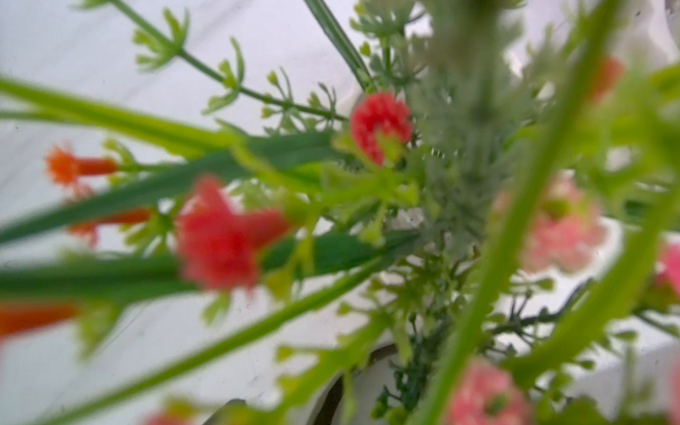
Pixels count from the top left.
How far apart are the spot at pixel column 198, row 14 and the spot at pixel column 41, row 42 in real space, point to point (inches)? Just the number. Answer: 3.5
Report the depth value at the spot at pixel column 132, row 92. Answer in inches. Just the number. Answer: 8.4
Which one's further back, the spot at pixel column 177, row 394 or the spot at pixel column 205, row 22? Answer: spot at pixel column 205, row 22
